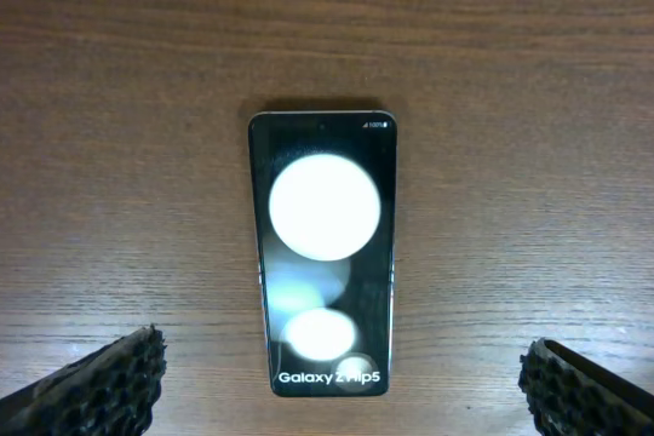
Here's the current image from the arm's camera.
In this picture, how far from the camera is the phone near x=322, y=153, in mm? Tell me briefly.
The range from the camera to the phone near x=322, y=153 is 191 mm.

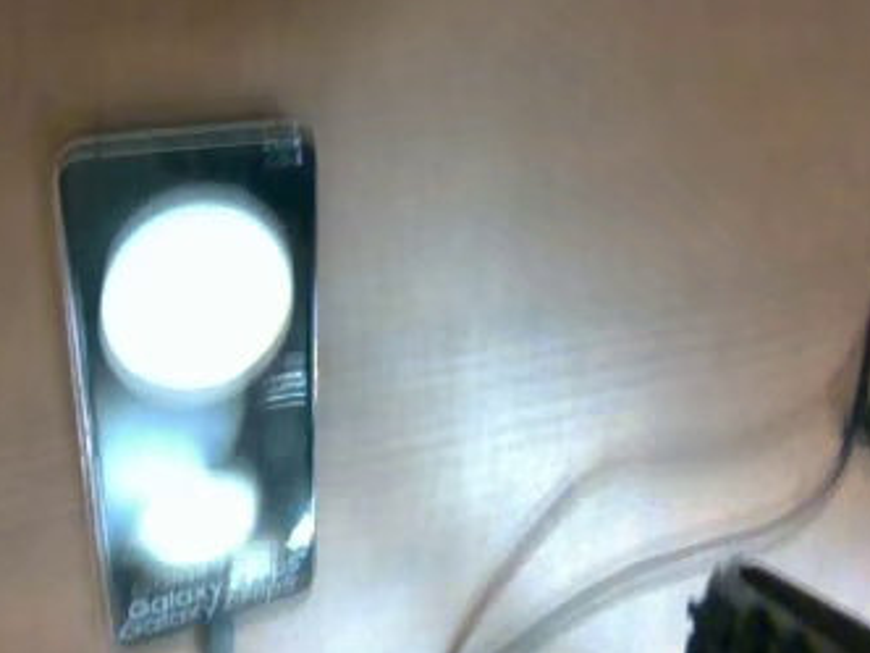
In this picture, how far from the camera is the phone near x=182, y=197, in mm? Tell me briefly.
The range from the camera to the phone near x=182, y=197 is 226 mm.

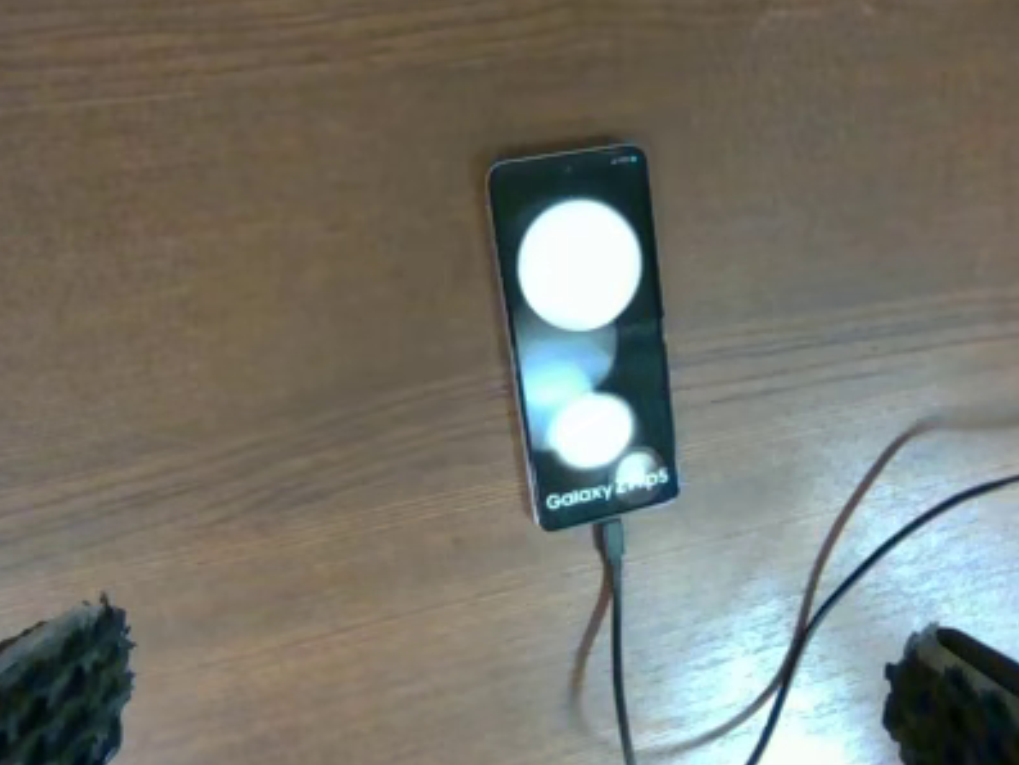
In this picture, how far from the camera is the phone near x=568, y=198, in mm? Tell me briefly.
The range from the camera to the phone near x=568, y=198 is 353 mm.

